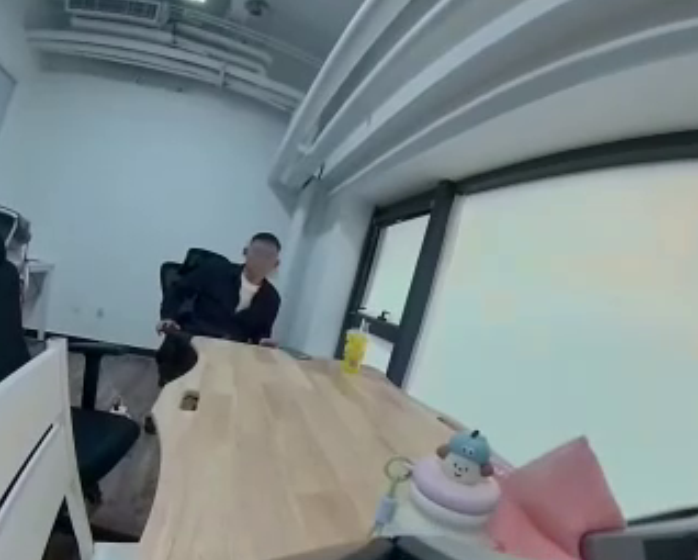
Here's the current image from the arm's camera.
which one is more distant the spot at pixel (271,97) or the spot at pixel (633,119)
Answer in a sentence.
In terms of distance to the camera, between the spot at pixel (271,97) and the spot at pixel (633,119) the larger belongs to the spot at pixel (271,97).
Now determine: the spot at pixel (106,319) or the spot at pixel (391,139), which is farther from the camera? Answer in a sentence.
In terms of distance to the camera, between the spot at pixel (106,319) and the spot at pixel (391,139) the larger belongs to the spot at pixel (106,319).
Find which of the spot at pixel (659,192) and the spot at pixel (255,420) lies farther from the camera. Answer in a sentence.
Looking at the spot at pixel (659,192) and the spot at pixel (255,420), the one further back is the spot at pixel (659,192).
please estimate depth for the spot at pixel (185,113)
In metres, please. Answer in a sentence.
The depth at the spot at pixel (185,113) is 3.15 m.
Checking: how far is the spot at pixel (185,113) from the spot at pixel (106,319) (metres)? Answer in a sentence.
The actual distance between the spot at pixel (185,113) and the spot at pixel (106,319) is close to 2.13 m.
